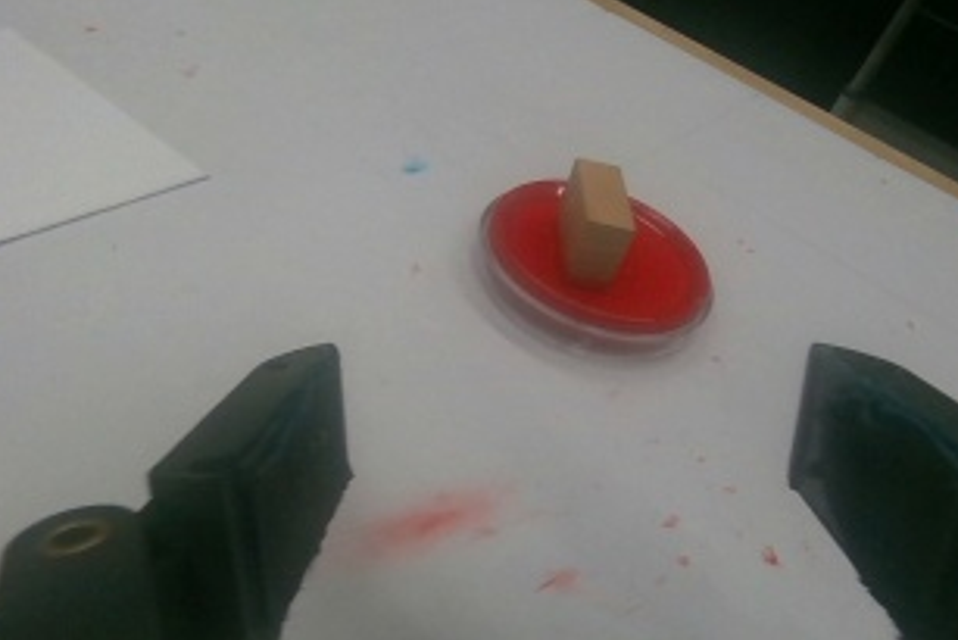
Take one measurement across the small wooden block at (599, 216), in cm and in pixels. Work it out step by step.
Actual span: about 3.9 cm
Edges: (599, 163), (599, 285)
Span in the image = 285 - 163 = 122 px
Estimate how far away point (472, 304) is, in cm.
21.0
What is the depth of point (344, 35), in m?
0.318
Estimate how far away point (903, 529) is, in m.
0.080
